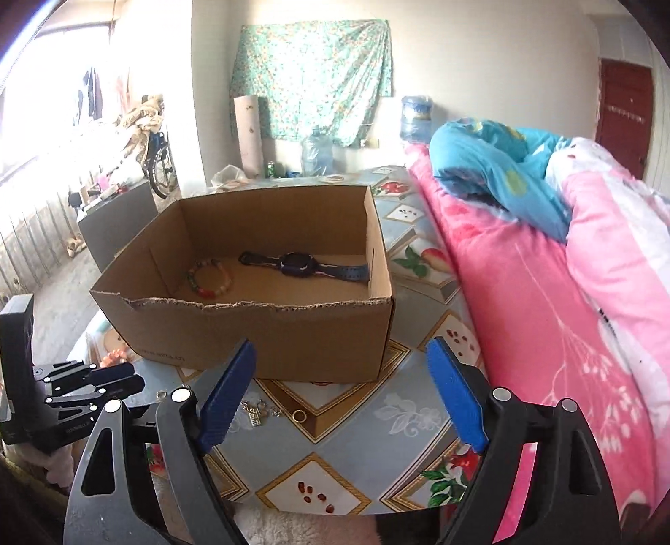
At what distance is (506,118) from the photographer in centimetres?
154.4

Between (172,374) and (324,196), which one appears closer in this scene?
(172,374)

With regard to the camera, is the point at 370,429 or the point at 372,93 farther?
the point at 372,93

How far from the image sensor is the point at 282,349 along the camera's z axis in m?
0.194

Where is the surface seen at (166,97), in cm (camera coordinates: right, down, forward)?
(-122.5, -125.7, 124.6)

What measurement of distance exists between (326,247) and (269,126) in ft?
6.503

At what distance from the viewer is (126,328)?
0.202 m

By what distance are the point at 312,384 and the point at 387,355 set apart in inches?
3.19

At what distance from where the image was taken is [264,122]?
1.855m

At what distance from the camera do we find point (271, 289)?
0.338 meters

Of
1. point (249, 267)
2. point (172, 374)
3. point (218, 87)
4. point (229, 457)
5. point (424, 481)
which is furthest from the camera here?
point (218, 87)

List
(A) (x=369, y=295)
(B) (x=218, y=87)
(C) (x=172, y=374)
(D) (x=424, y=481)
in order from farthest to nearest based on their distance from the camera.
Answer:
(B) (x=218, y=87) > (A) (x=369, y=295) > (C) (x=172, y=374) > (D) (x=424, y=481)

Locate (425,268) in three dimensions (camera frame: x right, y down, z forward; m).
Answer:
(0.123, -0.006, 0.337)

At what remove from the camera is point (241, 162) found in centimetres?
191.3

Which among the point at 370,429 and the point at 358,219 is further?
the point at 358,219

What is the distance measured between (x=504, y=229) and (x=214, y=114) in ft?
6.748

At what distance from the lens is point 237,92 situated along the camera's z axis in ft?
5.512

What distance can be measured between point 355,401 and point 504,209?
20.01 inches

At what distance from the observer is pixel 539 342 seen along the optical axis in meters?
0.214

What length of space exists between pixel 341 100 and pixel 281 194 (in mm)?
1881

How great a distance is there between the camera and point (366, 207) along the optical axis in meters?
0.324

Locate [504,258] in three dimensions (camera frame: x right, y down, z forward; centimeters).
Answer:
(25.1, -2.2, 32.5)

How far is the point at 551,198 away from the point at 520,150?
29.1cm
